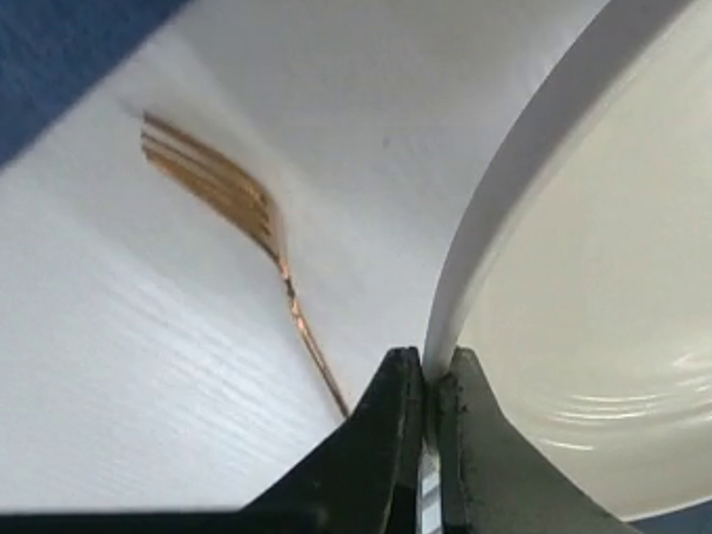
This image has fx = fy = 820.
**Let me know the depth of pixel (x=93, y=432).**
That's 10.1 inches.

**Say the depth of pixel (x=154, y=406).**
Approximately 10.3 inches.

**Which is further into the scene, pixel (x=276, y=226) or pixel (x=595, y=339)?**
pixel (x=276, y=226)

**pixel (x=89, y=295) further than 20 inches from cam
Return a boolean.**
False

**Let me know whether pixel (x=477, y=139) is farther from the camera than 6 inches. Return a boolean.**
True

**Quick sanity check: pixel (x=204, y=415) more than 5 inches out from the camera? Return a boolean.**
True

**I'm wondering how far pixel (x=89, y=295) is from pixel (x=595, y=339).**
About 5.3 inches.

